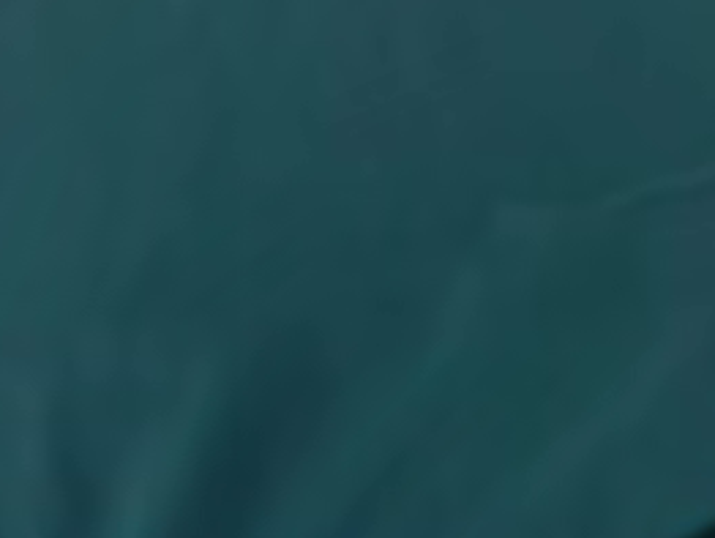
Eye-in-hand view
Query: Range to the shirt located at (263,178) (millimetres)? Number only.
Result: 356
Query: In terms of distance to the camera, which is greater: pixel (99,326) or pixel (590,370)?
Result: pixel (99,326)
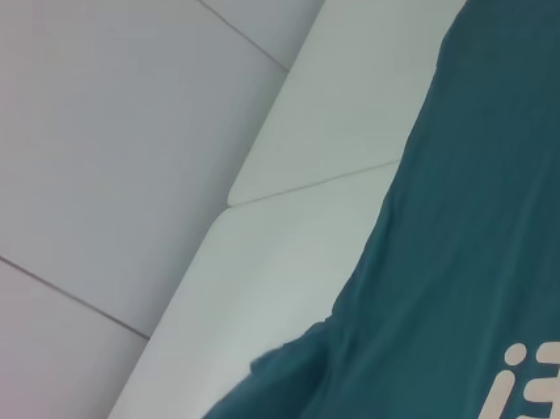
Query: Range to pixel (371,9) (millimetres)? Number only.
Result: 893
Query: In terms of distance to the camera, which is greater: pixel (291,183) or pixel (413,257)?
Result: pixel (291,183)
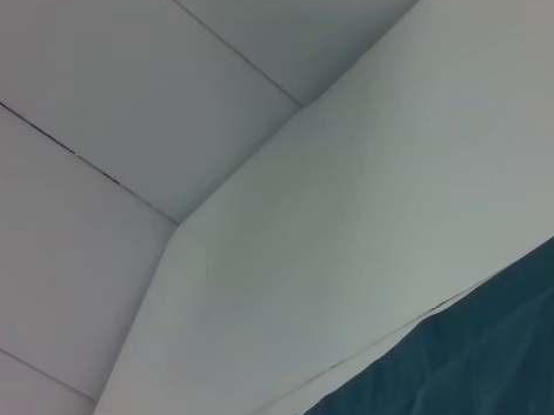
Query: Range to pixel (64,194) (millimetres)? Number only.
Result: 1242
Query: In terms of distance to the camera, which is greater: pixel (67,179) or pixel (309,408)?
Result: pixel (67,179)
